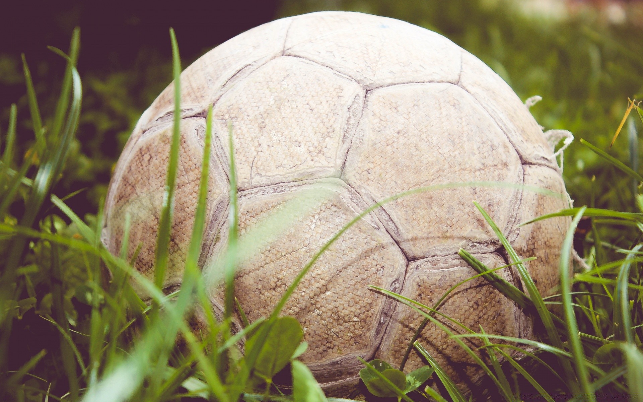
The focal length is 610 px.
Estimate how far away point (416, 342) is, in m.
0.283
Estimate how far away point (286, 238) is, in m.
0.277
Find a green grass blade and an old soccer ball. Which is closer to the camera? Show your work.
Green grass blade: pixel (169, 177), depth: about 24.6 cm
Old soccer ball: pixel (363, 156), depth: about 28.3 cm
Compare the depths: 24.6 < 28.3
Answer: green grass blade
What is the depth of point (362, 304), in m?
0.276
